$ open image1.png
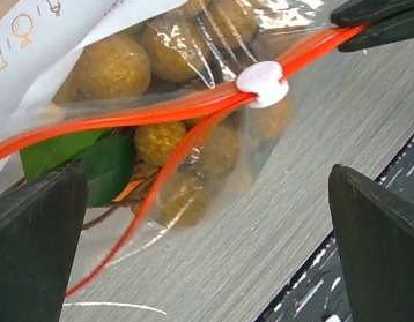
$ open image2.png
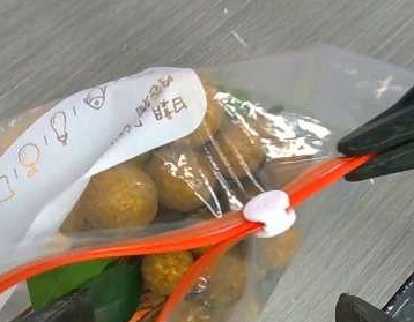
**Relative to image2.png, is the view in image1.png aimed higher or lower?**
lower

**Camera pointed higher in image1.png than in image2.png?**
no

